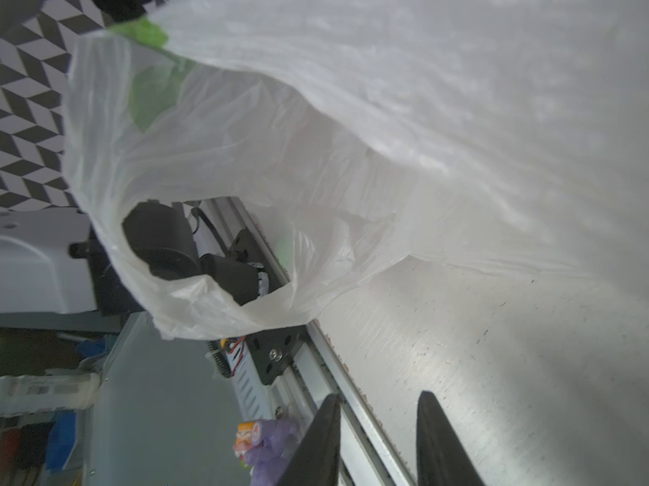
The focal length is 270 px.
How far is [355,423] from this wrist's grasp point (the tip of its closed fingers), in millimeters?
139

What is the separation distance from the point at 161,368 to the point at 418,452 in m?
0.50

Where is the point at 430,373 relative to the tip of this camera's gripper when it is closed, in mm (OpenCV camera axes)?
(60, 29, 79)

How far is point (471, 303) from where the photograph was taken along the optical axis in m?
0.17

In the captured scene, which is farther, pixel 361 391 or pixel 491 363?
pixel 361 391

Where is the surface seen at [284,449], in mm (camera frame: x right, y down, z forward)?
(-32, 162, 232)

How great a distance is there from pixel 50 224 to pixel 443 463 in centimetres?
22.9

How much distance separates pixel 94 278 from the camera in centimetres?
18.3

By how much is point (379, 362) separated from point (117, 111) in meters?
0.20

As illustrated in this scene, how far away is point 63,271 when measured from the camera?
0.17 metres

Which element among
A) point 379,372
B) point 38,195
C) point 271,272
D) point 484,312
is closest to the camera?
point 484,312

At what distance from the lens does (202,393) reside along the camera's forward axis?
36.1cm

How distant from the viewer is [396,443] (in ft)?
0.58

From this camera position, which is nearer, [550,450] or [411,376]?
[550,450]

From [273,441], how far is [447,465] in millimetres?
220

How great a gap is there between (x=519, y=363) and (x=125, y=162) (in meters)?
0.20

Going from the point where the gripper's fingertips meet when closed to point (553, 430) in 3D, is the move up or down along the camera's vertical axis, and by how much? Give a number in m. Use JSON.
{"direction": "down", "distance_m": 0.037}

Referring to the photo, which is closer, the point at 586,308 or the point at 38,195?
the point at 586,308

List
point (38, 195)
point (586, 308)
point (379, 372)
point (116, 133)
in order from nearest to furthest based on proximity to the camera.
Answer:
point (116, 133) → point (586, 308) → point (379, 372) → point (38, 195)

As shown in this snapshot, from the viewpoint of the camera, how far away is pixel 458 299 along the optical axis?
0.17 metres

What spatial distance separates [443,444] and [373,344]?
14.8cm

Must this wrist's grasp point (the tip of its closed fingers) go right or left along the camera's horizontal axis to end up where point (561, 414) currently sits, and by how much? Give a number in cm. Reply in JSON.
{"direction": "right", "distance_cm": 10.9}

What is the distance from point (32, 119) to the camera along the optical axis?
0.35 m

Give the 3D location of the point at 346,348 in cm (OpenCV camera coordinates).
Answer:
(2.0, 8.3, 22.6)

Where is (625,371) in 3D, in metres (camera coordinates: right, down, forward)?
(0.141, 0.056, 0.111)

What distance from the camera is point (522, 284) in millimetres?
147

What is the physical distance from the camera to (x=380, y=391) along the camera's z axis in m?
0.20
